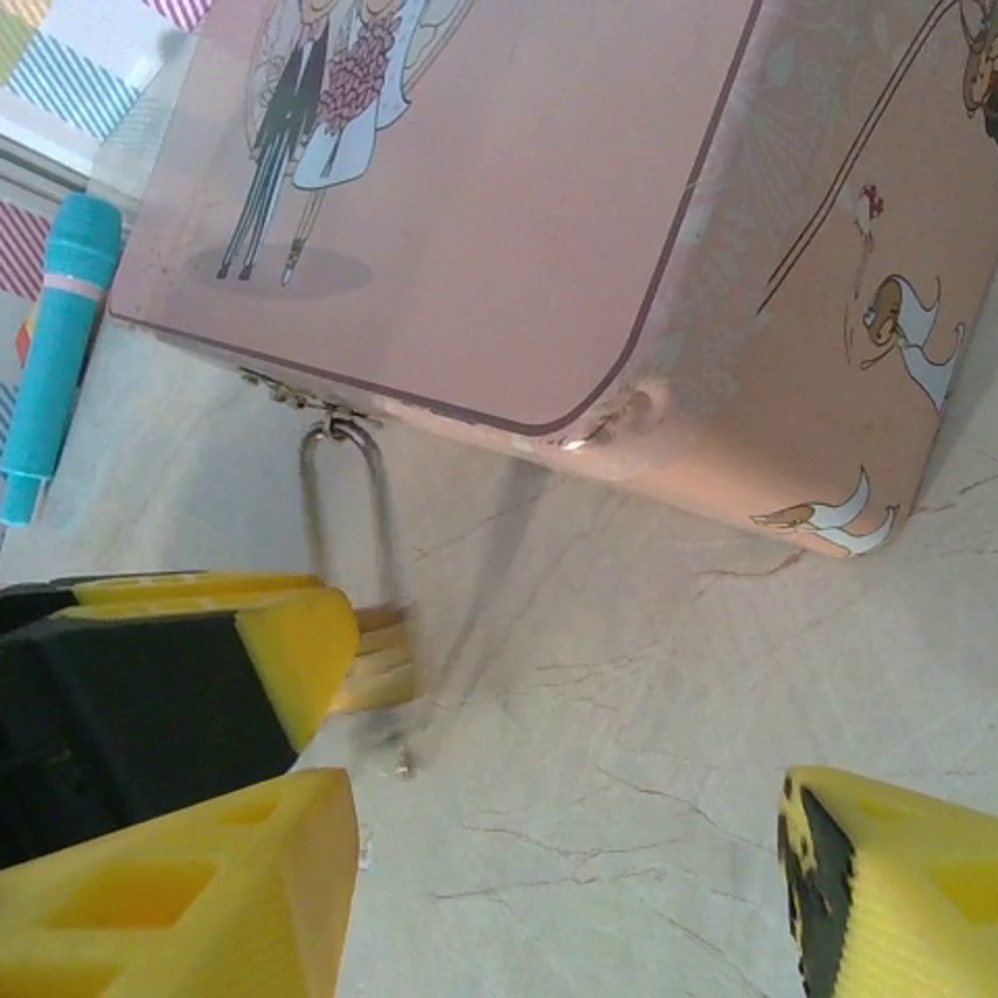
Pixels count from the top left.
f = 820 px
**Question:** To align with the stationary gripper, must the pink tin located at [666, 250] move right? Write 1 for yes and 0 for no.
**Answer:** 0

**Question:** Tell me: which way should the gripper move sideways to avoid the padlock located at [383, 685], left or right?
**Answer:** right

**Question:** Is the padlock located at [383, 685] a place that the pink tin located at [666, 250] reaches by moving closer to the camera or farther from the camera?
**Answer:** farther

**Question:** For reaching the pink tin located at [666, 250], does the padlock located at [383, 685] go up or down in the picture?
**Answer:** up

